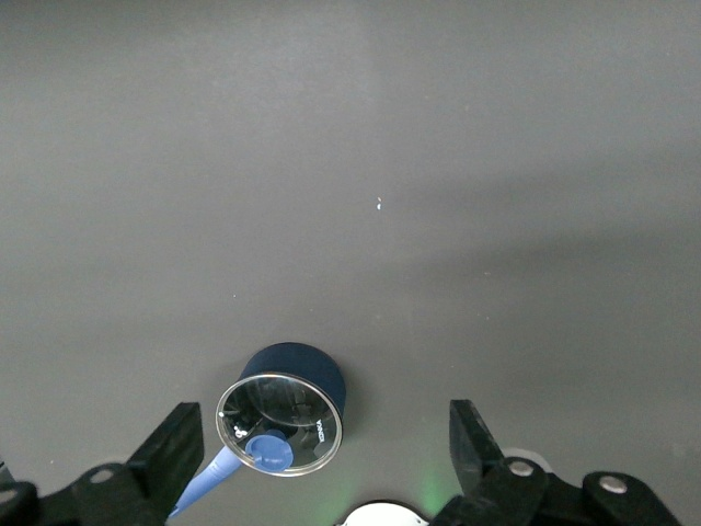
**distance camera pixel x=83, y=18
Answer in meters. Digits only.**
0.481

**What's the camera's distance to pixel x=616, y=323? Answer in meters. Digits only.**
0.553

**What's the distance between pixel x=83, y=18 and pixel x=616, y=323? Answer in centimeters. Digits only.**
74.8

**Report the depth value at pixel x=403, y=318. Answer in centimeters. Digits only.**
58.0

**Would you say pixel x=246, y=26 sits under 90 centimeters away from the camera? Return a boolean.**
true

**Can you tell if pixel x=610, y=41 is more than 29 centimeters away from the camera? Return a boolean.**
true

